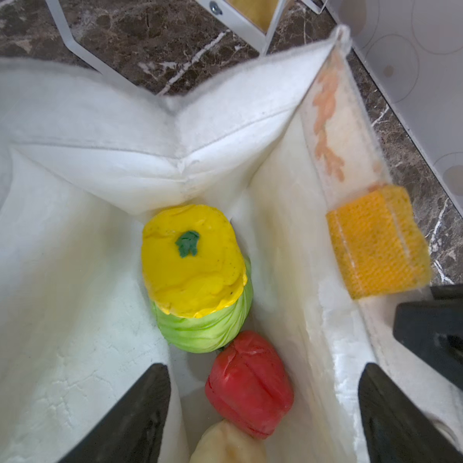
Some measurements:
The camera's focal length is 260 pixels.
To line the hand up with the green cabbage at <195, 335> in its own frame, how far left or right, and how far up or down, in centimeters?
Left: 4.8 centimeters; down: 5.9 centimeters
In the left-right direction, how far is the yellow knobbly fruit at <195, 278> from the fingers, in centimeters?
Left: 3.4 centimeters
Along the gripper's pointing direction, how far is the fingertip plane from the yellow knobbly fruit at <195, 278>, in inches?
About 2.0 inches
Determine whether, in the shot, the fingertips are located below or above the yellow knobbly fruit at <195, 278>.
Below
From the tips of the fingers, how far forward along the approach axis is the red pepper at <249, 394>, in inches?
About 2.7 inches
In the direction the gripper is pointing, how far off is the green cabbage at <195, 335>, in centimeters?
About 7.7 centimeters
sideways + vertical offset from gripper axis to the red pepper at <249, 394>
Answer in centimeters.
Left: 0.9 centimeters; down: 11.3 centimeters
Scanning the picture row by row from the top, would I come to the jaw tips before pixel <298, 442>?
Yes
